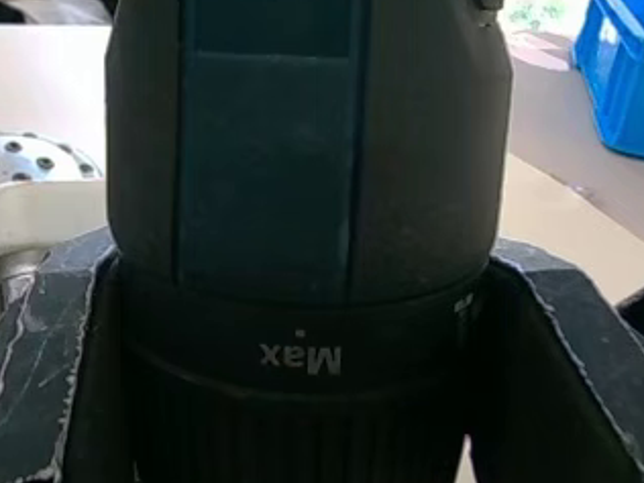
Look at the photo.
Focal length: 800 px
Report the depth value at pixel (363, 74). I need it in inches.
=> 2.5 in
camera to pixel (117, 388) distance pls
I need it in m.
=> 0.078 m
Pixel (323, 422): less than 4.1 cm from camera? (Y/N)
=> N
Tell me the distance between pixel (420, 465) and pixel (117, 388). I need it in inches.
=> 1.2 in
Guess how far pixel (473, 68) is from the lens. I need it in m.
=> 0.067 m
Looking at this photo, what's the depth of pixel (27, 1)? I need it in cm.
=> 127.3 cm
